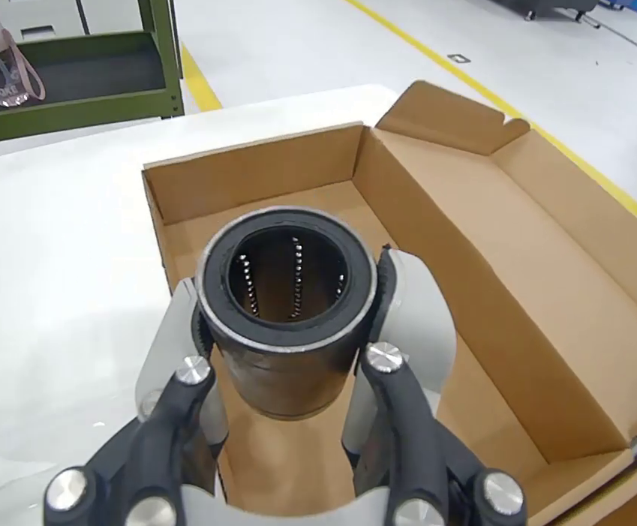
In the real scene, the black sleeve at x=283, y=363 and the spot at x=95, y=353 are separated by 23.4 cm, point to point.
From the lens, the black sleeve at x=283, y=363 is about 9.7 cm away.
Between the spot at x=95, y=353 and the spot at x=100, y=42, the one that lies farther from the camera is the spot at x=100, y=42.
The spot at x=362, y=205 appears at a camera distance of 37.5 cm.
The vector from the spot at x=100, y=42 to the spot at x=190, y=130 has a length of 75.2 cm.
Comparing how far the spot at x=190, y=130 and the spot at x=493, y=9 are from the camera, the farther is the spot at x=493, y=9.
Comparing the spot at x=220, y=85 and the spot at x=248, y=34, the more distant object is the spot at x=248, y=34.
